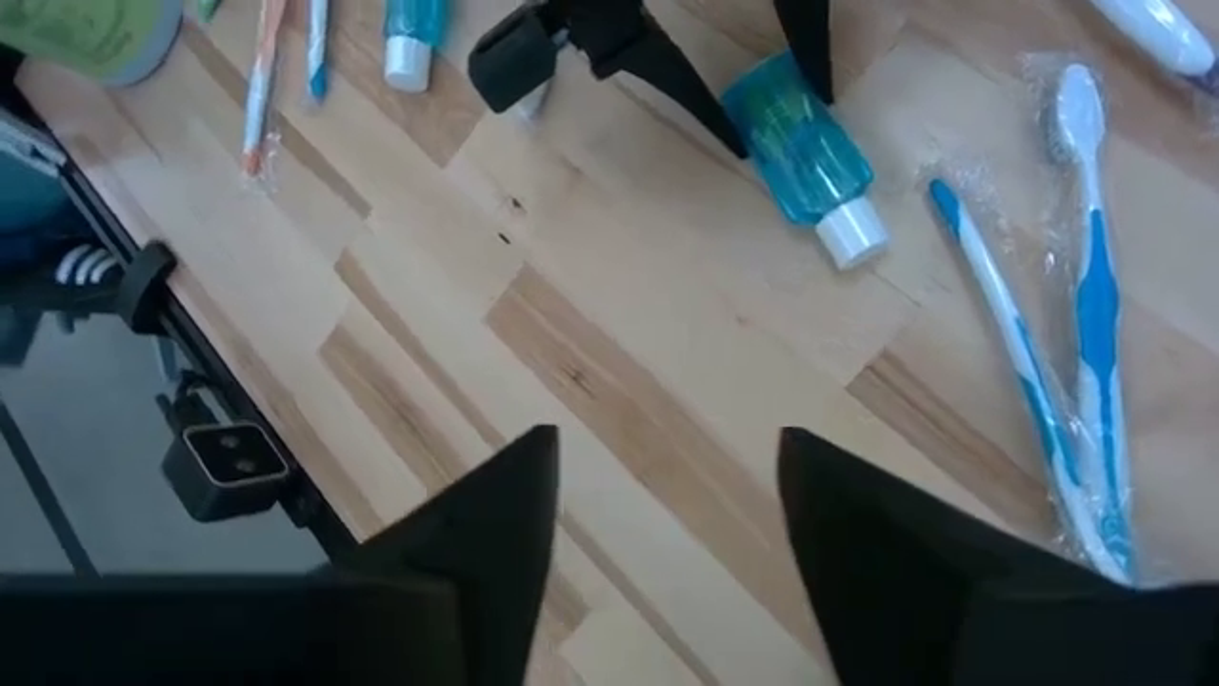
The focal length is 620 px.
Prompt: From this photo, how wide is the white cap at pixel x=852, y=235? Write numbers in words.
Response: one inch

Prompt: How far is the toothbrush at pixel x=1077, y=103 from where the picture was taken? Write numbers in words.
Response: eight inches

